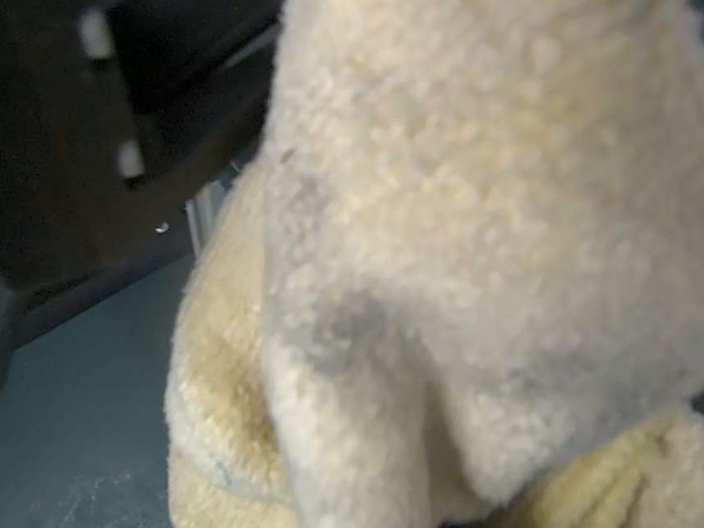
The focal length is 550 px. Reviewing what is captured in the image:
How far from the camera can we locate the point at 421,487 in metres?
0.073

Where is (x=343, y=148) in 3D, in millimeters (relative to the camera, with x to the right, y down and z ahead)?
(-1, -12, 62)

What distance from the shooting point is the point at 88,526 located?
1.187ft

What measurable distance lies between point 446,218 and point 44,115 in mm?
52

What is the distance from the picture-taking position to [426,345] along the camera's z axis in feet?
0.227

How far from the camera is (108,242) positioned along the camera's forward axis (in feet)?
0.281

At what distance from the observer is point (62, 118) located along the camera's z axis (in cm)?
7.2

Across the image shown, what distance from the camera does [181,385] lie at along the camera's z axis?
0.089m

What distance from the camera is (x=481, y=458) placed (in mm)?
77

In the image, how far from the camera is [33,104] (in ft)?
0.227

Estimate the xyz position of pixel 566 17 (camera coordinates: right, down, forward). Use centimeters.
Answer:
(2.1, -2.3, 5.2)

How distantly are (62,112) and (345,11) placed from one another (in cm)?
3.9

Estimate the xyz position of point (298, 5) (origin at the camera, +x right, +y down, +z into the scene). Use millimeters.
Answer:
(-6, -28, 62)

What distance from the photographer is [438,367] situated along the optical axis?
7.1 cm
